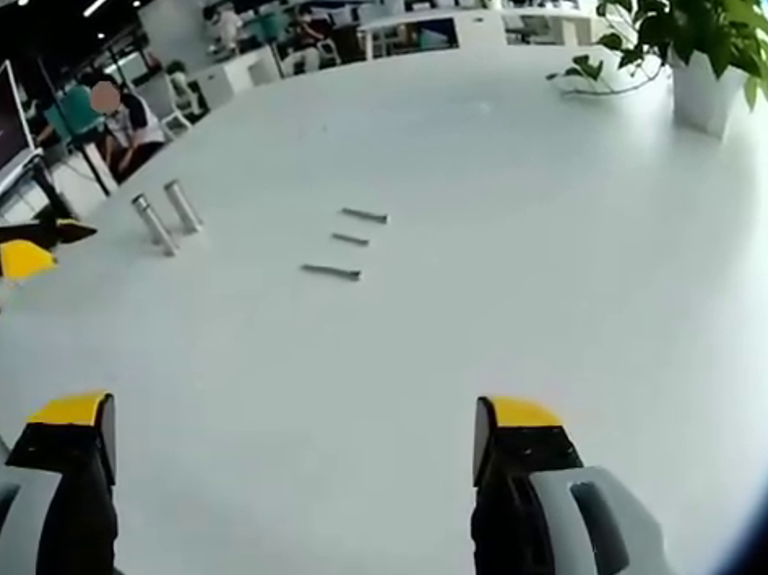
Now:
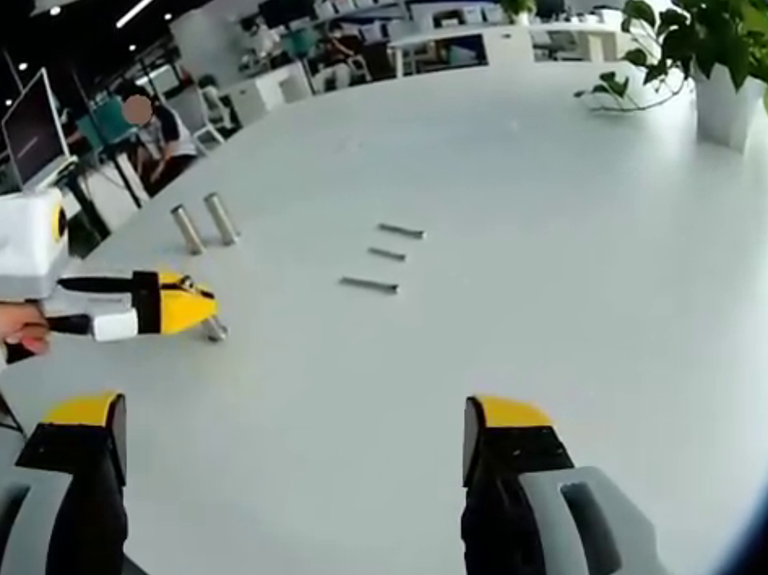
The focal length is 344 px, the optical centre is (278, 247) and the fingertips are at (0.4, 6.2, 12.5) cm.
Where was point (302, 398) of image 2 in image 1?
[270, 390]
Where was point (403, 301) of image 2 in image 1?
[366, 287]
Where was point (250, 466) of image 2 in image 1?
[225, 461]
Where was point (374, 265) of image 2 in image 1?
[336, 251]
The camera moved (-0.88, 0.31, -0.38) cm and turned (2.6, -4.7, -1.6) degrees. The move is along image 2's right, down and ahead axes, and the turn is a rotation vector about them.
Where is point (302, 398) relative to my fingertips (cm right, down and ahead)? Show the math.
Same point in image 1: (270, 390)
Lens distortion: too large to triangulate
Depth: about 20.3 cm
Right of the camera: about 1.6 cm
Down from the camera: about 9.6 cm
Offset = (right, down, depth) - fingertips = (1.6, 9.6, 20.3) - (0.4, 6.2, 12.5) = (1.2, 3.4, 7.8) cm
Between the fingers? no
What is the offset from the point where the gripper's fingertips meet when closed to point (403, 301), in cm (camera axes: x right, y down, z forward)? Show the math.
Same point in image 1: (366, 287)
Lens distortion: small
With the camera's turn undone = (366, 287) rotated by (-2.6, 4.7, 1.6) degrees = (396, 307)
Disparity in x = 396 - 403 = -7 px, too small to triangulate
Depth: about 23.8 cm
Right of the camera: about 9.2 cm
Down from the camera: about 4.0 cm
Offset = (right, down, depth) - fingertips = (9.2, 4.0, 23.8) - (0.4, 6.2, 12.5) = (8.8, -2.2, 11.3) cm
Between the fingers? no
